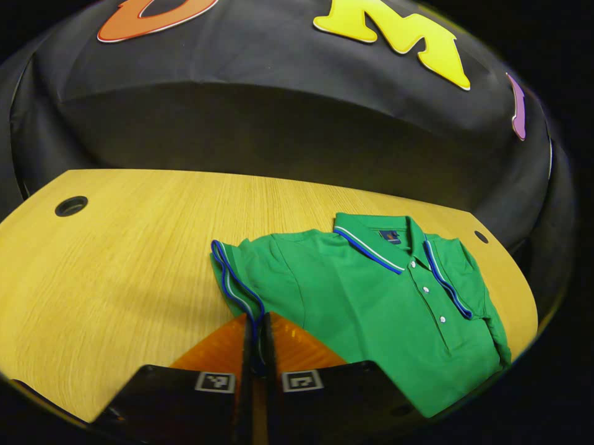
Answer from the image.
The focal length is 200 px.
- Tell me the distance from the viewpoint to the point at (x=211, y=213). In centimetres, please. Answer in JSON.
- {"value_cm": 20.3}
- Can you tell if the point at (x=292, y=327) is closer to the camera than the point at (x=341, y=173)? Answer in JSON.
- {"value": true}
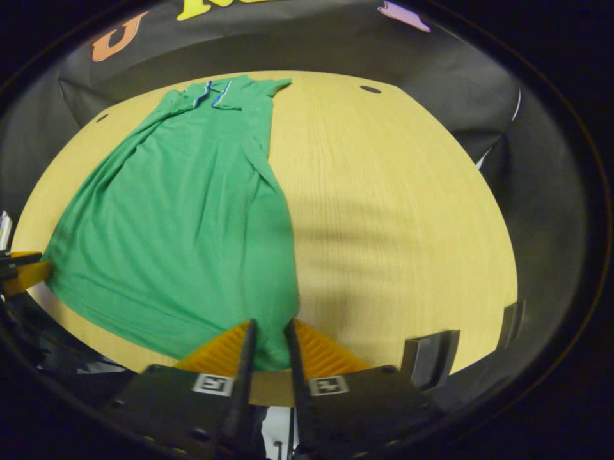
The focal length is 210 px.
- Tell me the distance from the viewpoint to the point at (x=157, y=260). In centimetres, please. Answer in JSON.
- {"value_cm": 14.5}
- Can you tell if the point at (x=199, y=115) is closer to the camera than the point at (x=389, y=258)? Answer in JSON.
- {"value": false}
